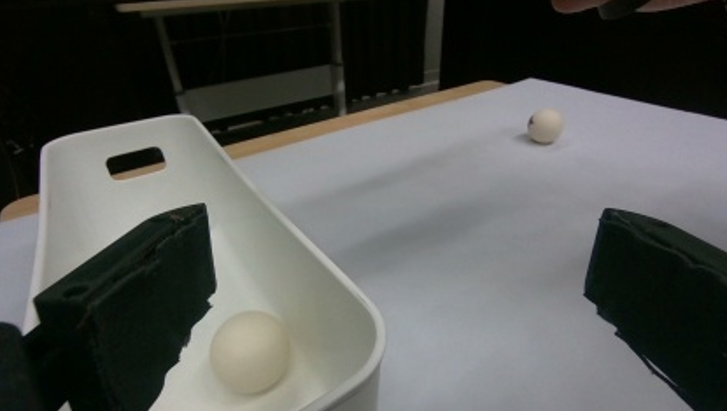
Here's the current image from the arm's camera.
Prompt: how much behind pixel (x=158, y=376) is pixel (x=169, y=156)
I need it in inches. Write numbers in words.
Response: Ten inches.

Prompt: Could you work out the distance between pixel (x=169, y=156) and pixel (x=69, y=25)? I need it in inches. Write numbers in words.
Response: Sixty-two inches.

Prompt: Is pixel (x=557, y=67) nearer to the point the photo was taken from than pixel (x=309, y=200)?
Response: No.

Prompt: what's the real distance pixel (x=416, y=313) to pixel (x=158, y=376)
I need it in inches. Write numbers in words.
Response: Eight inches.

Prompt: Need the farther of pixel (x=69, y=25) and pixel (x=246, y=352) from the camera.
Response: Pixel (x=69, y=25).

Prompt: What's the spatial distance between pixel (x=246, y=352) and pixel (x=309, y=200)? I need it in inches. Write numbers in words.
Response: Eight inches.

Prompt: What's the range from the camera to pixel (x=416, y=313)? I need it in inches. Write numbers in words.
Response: Ten inches.

